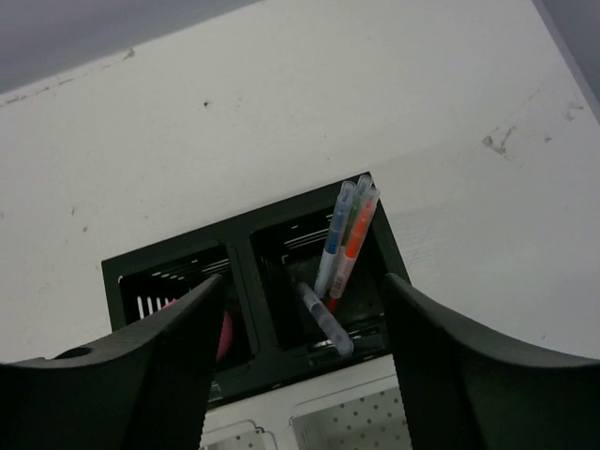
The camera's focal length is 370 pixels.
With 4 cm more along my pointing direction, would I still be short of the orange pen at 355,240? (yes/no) yes
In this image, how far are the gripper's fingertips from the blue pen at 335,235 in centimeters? From the end effector fingertips to the blue pen at 335,235 it is 8.9 cm.
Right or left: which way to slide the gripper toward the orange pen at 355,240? To line up with the orange pen at 355,240, the gripper must shift right.
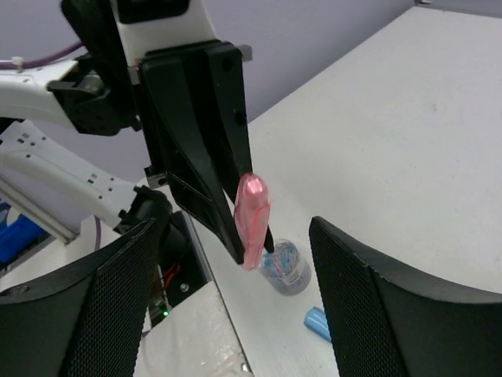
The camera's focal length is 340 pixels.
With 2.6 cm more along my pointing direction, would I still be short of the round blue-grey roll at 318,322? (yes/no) yes
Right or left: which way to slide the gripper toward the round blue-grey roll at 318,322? To line up with the round blue-grey roll at 318,322, the gripper must shift right.
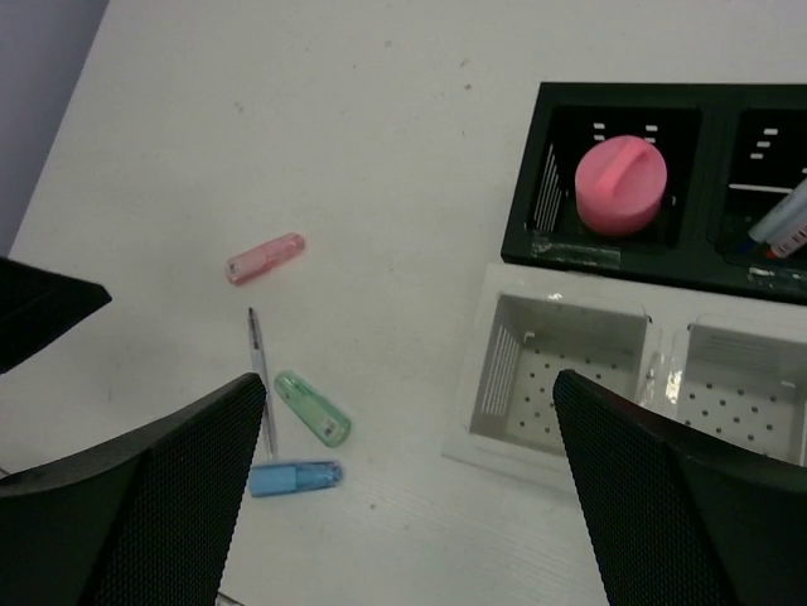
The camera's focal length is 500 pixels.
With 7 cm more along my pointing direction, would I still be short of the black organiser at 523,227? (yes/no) yes
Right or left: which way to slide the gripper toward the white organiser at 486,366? To line up with the white organiser at 486,366, the gripper must shift right.
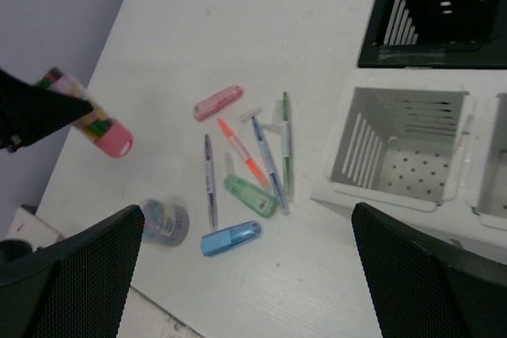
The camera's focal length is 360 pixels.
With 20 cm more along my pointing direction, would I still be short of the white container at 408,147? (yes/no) no
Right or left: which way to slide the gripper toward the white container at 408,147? To line up with the white container at 408,147, the gripper must shift right.
